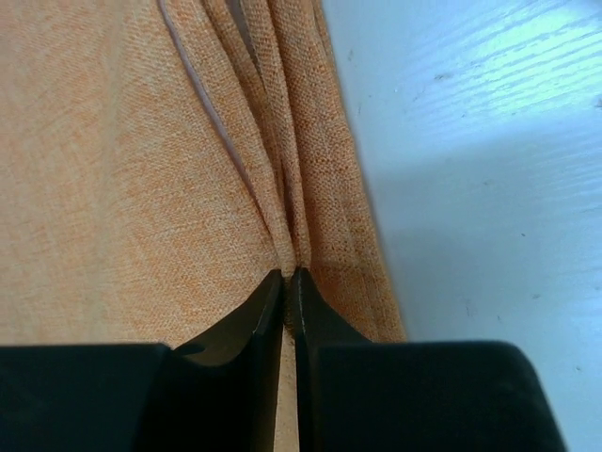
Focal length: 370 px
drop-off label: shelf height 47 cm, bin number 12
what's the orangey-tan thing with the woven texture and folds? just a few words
a piece of cloth
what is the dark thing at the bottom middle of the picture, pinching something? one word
gripper
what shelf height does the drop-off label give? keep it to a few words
47 cm
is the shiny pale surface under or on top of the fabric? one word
under
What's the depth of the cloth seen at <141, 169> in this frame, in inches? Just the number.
7.1
